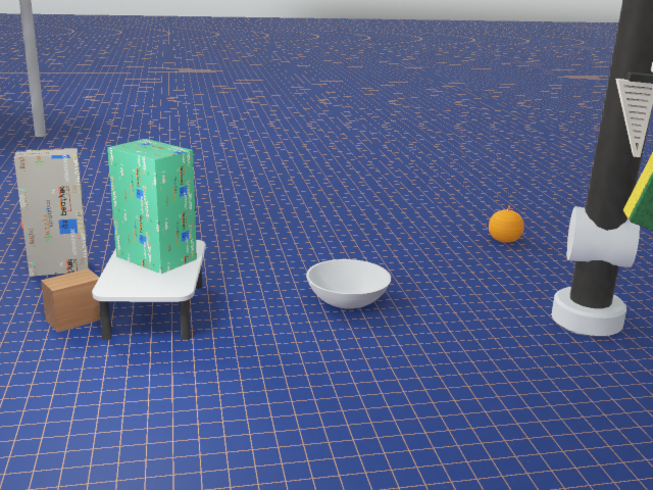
[request] Judging from the image, how far is the block at [70, 300] from the box at [153, 204]?
[reply] I get 17.1 cm.
[request] Please compute the straight-line distance between the bowl at [348, 282] and the spot at [319, 290].
[reply] Best guess: 9.8 cm.
[request] Say whether the block at [70, 300] is located less than 200 cm from the camera that shot this. Answer yes or no.
[reply] Yes
[request] What distance separates the box at [153, 204] from the camera?
[reply] Roughly 95.8 cm from the viewpoint.
[request] For this image, determine the depth of the spot at [564, 259].
[reply] It's about 126.8 cm away.
[request] Can you estimate how far the spot at [290, 446] is from the spot at [203, 286]?
[reply] I'd say 41.2 cm.
[request] i need the depth for the spot at [279, 119]
[reply] It's about 222.4 cm away.
